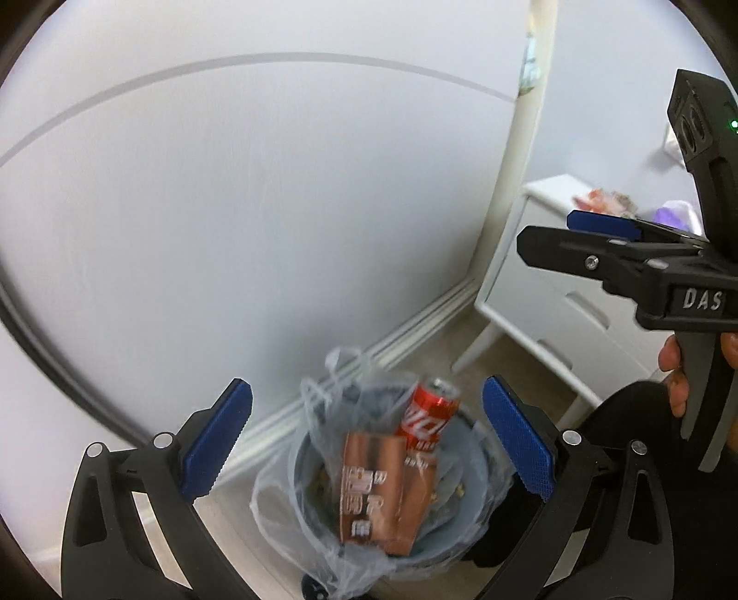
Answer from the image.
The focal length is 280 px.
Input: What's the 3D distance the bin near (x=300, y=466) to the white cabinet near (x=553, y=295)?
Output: 18.2in
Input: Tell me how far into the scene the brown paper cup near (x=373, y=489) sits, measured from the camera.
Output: 11.3in
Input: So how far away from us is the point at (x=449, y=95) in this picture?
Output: 13.9in
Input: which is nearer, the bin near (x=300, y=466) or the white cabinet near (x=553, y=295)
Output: The bin
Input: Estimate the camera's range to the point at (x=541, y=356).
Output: 18.7in
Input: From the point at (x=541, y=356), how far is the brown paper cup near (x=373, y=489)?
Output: 15.7in
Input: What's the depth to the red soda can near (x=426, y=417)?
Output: 12.1in
